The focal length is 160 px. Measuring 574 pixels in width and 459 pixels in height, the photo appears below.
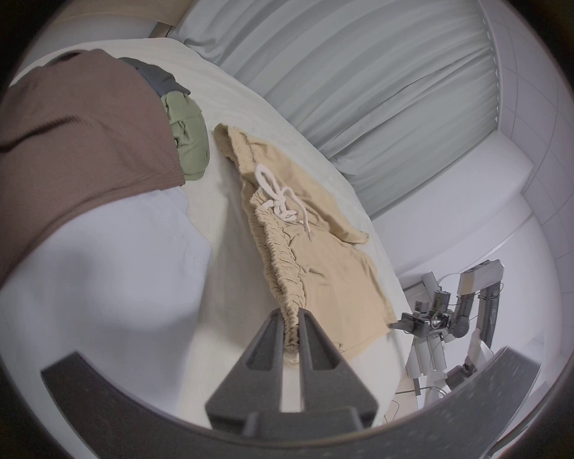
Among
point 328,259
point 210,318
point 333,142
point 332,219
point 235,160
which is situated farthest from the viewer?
point 333,142

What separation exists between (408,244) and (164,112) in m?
2.45

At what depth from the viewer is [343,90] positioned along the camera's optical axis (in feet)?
2.75

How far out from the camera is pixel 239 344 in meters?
0.11

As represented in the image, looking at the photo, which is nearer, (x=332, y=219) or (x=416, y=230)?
(x=332, y=219)

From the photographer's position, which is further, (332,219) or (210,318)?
(332,219)

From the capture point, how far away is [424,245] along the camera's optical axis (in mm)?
1649

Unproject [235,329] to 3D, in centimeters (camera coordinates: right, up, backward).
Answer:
(-4.4, -8.6, -11.8)

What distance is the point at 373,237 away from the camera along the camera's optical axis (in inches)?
36.03

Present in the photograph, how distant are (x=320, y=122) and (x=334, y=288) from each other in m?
1.27

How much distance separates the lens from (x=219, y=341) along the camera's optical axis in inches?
4.02

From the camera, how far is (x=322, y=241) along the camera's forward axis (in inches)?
11.04

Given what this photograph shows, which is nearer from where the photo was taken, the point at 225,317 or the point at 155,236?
the point at 155,236

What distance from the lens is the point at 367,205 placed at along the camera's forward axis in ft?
6.13

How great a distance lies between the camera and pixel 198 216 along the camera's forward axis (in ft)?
0.48

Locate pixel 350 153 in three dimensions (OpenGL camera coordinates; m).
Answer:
(0.577, 0.698, -1.280)

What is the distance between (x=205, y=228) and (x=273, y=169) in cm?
15.1

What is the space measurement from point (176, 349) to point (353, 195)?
1.37 meters

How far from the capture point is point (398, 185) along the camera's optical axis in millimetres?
1620

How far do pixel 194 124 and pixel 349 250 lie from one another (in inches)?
15.76

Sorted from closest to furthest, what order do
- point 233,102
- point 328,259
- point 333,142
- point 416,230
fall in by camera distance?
point 328,259 → point 233,102 → point 333,142 → point 416,230

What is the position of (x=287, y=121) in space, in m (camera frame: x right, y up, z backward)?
(0.004, 0.757, -0.965)

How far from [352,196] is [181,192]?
1.18 metres
